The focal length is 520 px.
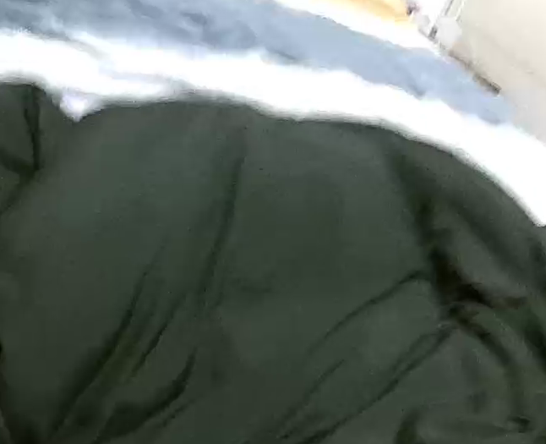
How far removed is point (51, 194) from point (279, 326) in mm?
74

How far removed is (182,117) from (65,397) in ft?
0.32

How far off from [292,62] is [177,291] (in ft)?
1.72

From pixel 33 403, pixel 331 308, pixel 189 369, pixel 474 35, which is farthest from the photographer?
pixel 474 35

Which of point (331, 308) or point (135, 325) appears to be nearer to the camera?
point (135, 325)

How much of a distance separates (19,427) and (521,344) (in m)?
0.17

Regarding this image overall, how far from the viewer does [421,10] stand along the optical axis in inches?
66.82

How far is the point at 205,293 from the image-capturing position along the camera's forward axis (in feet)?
0.47

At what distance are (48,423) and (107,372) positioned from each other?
0.065 feet

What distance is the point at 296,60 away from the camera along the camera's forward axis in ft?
2.03

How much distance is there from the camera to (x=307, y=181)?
0.17 meters

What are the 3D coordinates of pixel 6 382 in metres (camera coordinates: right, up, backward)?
(-0.064, -0.038, -0.109)

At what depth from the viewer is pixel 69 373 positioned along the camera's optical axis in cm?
11.5

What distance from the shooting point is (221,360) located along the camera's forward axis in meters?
0.13

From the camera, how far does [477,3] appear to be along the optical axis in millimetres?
1717

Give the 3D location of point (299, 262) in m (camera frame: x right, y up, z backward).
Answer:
(0.008, -0.012, -0.157)

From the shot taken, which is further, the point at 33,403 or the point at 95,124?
the point at 95,124

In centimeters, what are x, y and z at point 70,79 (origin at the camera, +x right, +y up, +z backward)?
(-15.7, 12.5, -39.8)

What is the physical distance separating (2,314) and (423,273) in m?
0.14

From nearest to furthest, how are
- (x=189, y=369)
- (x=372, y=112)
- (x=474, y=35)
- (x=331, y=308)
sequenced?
(x=189, y=369) < (x=331, y=308) < (x=372, y=112) < (x=474, y=35)

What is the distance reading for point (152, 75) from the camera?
45.0 centimetres

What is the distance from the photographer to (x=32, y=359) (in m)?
0.11

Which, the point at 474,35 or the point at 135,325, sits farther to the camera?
the point at 474,35
